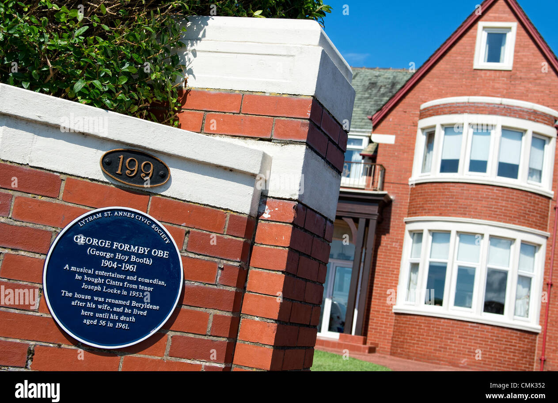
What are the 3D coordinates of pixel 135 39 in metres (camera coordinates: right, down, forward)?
(-0.76, -0.85, 2.98)

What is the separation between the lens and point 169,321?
8.73 ft

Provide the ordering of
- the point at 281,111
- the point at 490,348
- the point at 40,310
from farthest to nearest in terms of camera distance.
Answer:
the point at 490,348 → the point at 281,111 → the point at 40,310

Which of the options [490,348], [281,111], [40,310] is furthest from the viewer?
[490,348]

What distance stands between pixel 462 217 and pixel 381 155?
9.77 feet

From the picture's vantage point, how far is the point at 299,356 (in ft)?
10.3

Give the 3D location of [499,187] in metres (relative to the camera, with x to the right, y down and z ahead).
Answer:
(5.44, -0.35, 13.86)

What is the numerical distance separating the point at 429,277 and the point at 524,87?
5.65m

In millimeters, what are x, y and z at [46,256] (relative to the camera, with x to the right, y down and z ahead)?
(-1036, 247, 2511)

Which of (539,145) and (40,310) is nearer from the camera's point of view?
(40,310)

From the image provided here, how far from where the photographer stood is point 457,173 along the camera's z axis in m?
14.2

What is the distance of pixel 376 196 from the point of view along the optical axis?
48.2 feet

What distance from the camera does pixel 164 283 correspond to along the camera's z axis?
2.66 m

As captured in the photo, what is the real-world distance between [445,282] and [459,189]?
2.34 meters

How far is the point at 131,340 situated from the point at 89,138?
951 mm

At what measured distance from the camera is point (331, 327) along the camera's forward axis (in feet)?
54.7

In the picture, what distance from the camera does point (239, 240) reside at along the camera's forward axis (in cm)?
279

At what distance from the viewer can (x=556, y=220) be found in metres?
14.1

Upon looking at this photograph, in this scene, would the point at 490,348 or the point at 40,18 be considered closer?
the point at 40,18

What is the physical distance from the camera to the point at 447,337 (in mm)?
13348

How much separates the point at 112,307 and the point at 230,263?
59 centimetres

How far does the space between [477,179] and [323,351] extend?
5701 millimetres
